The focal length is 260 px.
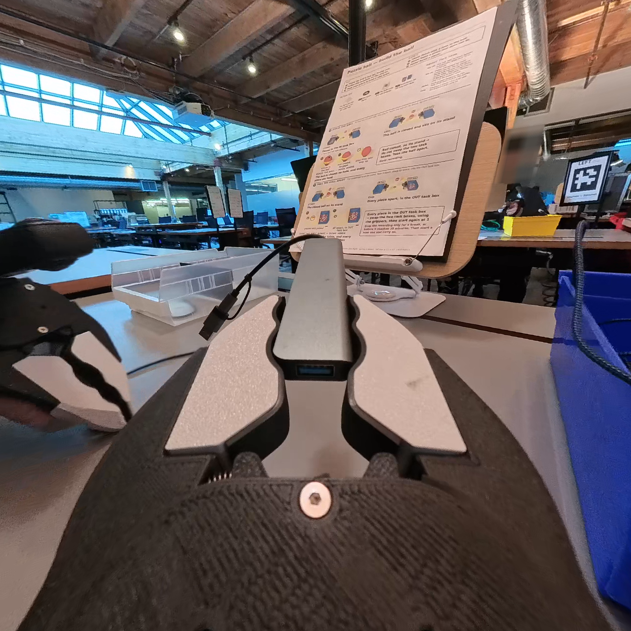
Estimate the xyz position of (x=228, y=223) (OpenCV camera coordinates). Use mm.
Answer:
(-1355, -1432, 4112)

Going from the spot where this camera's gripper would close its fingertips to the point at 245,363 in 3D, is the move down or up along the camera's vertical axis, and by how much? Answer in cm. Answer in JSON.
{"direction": "down", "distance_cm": 2.3}

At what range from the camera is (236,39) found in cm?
370.6

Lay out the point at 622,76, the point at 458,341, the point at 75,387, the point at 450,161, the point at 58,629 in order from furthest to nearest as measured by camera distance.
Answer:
the point at 622,76, the point at 450,161, the point at 458,341, the point at 75,387, the point at 58,629

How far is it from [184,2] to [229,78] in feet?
5.46

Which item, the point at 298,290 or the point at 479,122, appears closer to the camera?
the point at 298,290

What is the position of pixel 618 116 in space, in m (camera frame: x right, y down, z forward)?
(5.437, -3.578, 4.753)

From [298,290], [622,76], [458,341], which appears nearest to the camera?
[298,290]

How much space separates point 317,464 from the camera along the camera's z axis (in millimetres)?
195

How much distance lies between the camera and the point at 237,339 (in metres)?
0.10

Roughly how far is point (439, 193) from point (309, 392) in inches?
13.67

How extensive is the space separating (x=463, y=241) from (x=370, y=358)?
35.7 cm

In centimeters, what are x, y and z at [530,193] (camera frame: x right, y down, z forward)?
(132.5, -75.5, 163.3)

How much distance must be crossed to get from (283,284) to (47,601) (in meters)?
0.70

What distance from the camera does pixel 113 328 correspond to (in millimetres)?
472

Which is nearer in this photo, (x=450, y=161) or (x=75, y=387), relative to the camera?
(x=75, y=387)

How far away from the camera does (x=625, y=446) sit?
108 mm

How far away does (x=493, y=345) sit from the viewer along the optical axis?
0.35m

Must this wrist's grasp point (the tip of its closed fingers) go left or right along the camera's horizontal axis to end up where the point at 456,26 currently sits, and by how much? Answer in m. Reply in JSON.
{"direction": "right", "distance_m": 0.243}

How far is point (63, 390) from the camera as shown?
0.672 feet

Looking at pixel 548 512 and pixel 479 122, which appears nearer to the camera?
pixel 548 512

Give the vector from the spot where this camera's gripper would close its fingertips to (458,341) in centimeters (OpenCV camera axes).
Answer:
(19.8, 4.4, 22.3)

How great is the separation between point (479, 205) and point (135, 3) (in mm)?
4741

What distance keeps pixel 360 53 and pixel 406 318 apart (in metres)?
0.82

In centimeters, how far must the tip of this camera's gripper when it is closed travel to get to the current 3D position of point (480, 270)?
174.8

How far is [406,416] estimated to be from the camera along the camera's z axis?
0.230ft

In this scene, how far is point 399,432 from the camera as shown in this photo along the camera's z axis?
0.217ft
